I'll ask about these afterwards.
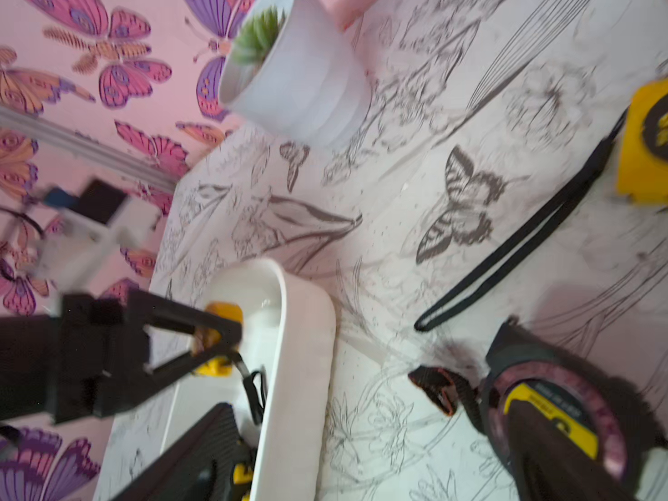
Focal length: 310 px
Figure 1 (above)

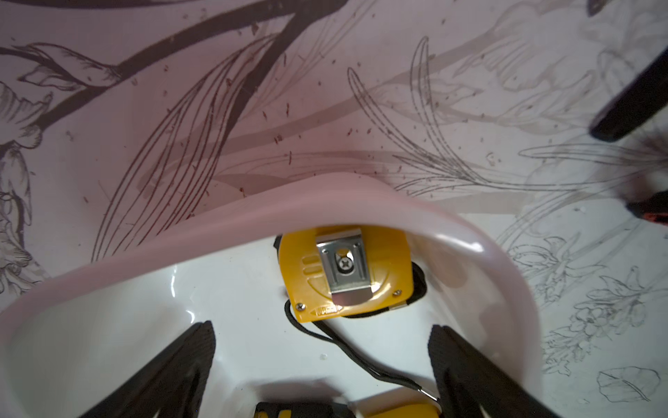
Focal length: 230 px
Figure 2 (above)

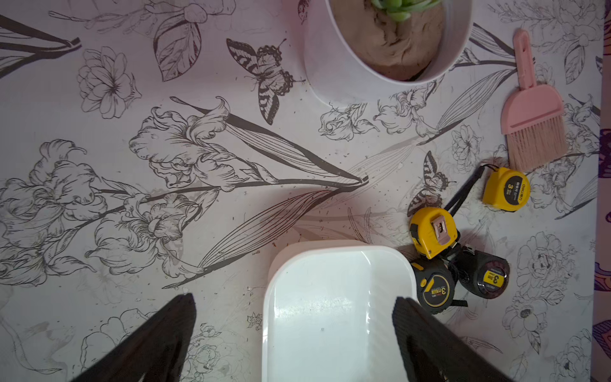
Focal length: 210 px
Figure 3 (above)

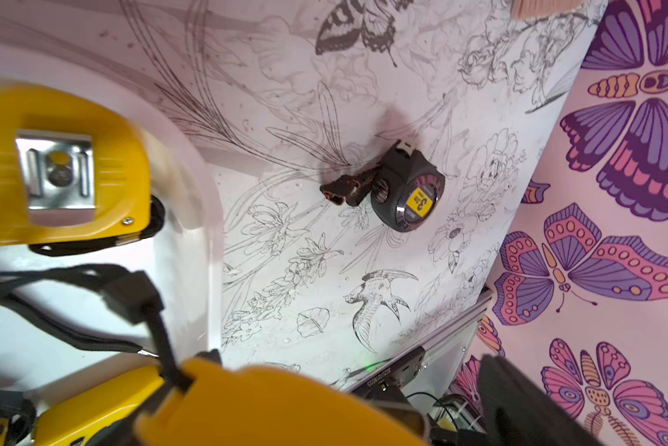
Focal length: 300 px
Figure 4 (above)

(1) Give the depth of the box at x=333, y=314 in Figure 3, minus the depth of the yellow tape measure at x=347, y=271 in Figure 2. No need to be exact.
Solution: 185 mm
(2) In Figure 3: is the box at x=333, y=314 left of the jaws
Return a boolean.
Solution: False
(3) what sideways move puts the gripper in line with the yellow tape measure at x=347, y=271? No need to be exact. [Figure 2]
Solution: Right 9 mm
